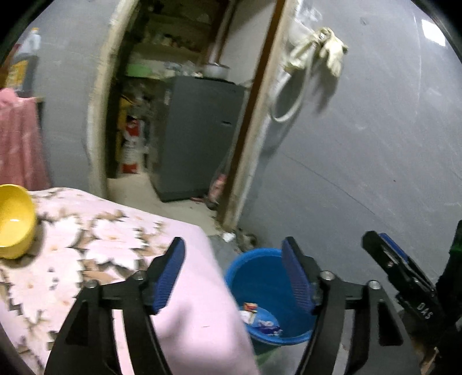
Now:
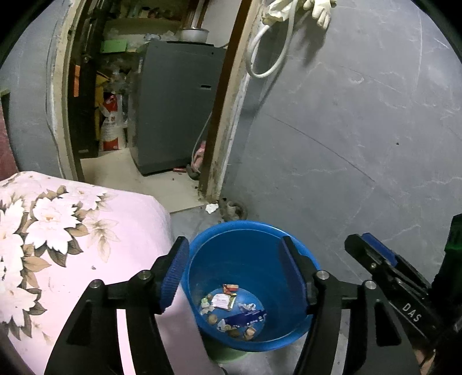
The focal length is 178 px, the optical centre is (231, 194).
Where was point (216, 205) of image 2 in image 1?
[233, 235]
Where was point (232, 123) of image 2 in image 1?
[252, 160]
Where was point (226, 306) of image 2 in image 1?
[247, 321]
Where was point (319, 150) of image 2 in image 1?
[328, 188]
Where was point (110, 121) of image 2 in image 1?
[131, 145]
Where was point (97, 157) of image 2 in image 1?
[116, 178]
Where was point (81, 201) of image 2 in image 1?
[142, 226]
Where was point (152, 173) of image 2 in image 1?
[172, 200]
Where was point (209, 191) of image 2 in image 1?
[226, 221]
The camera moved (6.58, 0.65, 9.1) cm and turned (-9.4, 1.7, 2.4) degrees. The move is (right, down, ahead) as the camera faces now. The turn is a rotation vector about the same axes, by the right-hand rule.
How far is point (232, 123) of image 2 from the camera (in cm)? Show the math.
Same point in image 1: (252, 160)
Lens distortion: too large to triangulate
Depth ~ 75.4 cm
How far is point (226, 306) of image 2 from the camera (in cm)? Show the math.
Same point in image 1: (247, 321)
Lens distortion: too large to triangulate
Depth ~ 43.5 cm
